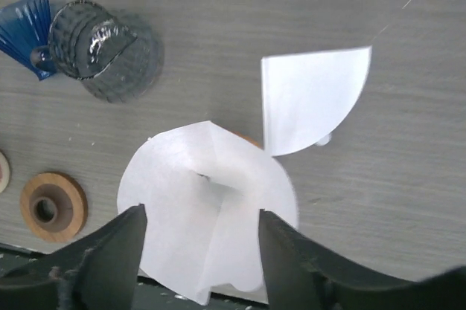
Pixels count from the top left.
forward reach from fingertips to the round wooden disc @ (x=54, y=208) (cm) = 16.1
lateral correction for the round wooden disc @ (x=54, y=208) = left
